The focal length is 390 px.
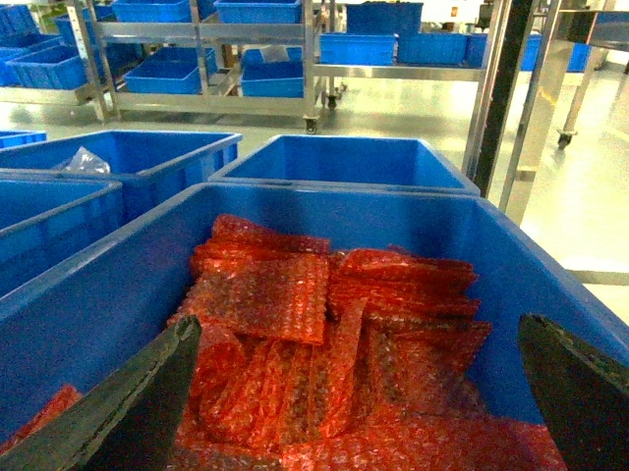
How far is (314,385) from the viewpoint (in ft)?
0.943

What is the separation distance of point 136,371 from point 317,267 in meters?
0.328

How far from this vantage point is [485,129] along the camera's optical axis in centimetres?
70.4

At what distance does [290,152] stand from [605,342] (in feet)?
2.584

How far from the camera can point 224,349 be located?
11.19 inches

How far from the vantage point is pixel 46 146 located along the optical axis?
77.6 centimetres

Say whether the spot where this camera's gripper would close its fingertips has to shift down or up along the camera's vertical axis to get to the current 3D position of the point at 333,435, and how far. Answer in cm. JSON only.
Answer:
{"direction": "down", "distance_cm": 9.2}

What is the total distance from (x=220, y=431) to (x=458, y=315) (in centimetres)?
24.9

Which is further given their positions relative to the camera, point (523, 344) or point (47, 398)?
point (47, 398)

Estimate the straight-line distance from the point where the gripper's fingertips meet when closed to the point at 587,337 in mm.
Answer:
190

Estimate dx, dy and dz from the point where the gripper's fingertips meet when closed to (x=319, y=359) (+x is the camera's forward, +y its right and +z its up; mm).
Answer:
(218, -9, -71)

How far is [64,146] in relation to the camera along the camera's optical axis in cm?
81.5

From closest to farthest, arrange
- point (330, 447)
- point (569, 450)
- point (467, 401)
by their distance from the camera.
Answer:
point (569, 450), point (330, 447), point (467, 401)

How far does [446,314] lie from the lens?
0.381 metres

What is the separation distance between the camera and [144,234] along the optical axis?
1.117 ft

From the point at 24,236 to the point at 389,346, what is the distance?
34.2cm

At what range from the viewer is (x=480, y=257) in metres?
0.411

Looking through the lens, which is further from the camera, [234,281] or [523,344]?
[234,281]

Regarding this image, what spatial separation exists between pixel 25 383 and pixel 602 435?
26.6cm

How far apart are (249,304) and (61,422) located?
0.294m

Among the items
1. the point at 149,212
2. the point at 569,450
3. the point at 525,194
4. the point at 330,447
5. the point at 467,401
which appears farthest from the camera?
the point at 525,194

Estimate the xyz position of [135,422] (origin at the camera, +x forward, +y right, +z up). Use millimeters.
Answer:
(71, -33, -32)

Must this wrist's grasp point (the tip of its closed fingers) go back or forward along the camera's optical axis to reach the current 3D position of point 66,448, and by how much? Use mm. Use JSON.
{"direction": "back", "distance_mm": 42}

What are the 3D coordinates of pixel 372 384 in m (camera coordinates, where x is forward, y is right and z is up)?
(0.301, 0.040, -0.108)

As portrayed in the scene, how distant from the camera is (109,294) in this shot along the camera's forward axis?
293 millimetres

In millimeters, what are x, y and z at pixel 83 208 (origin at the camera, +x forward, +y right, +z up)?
(425, -256, 38)

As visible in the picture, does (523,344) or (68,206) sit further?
(68,206)
